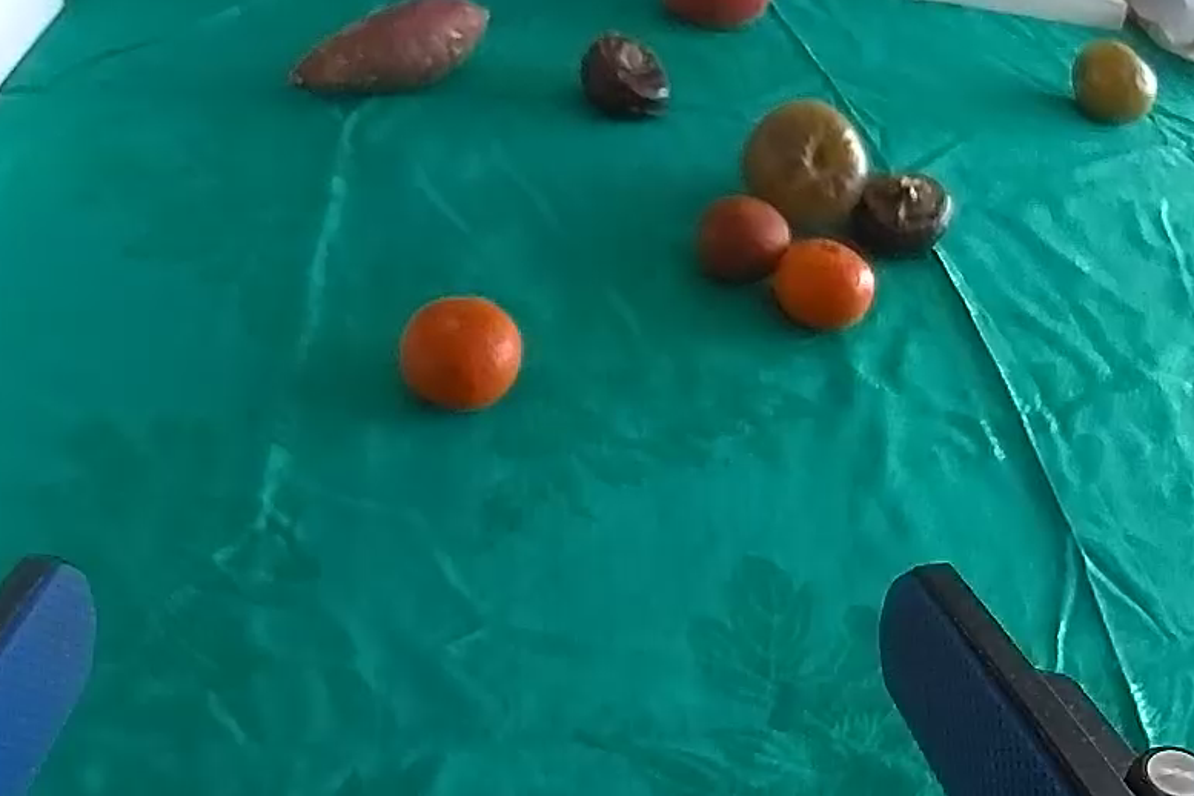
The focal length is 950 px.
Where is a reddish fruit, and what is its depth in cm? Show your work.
Pixel: (744, 235)
Edge pixels: (695, 240), (792, 240)
Span in the image = 792 - 695 = 97 px
Real span: about 3.4 cm
Distance = focal length * real span / span in the image = 950 * 3.4 / 97 = 33.3 cm
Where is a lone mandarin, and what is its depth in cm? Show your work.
Pixel: (460, 351)
Edge pixels: (398, 354), (523, 354)
Span in the image = 523 - 398 = 125 px
Real span: about 3.6 cm
Distance = focal length * real span / span in the image = 950 * 3.6 / 125 = 27.4 cm
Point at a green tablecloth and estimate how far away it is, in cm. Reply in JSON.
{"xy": [495, 663], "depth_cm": 21.7}
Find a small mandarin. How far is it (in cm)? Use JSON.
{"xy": [821, 281], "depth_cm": 30.5}
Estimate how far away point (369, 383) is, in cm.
28.8
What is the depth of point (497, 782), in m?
0.19
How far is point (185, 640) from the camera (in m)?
0.21
